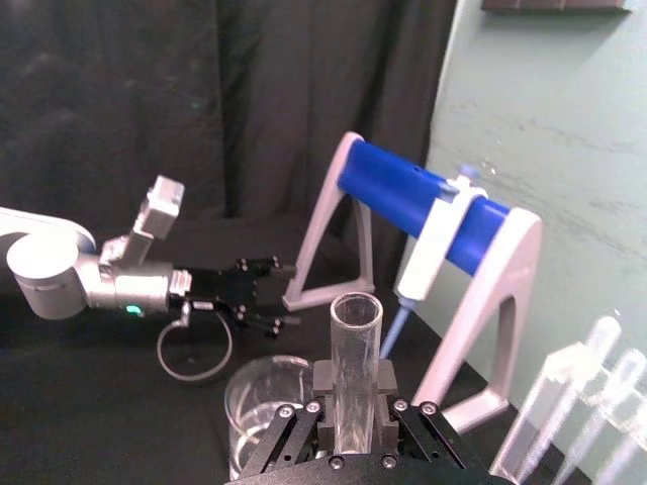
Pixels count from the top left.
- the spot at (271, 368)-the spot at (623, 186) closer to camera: the spot at (271, 368)
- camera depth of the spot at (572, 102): 67.0 centimeters
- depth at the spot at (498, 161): 81.3 centimeters
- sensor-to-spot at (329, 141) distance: 91.5 centimeters
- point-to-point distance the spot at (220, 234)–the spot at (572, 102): 69.1 centimeters
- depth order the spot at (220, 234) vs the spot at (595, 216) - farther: the spot at (220, 234)
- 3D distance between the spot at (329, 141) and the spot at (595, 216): 54.4 centimeters
